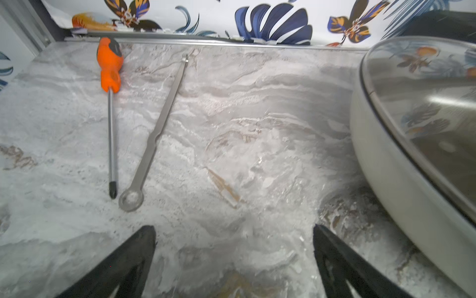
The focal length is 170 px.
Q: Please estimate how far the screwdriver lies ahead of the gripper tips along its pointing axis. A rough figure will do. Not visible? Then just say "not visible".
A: Approximately 148 mm.
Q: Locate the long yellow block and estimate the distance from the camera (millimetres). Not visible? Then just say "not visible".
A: not visible
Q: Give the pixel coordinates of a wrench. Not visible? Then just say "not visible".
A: (157, 134)
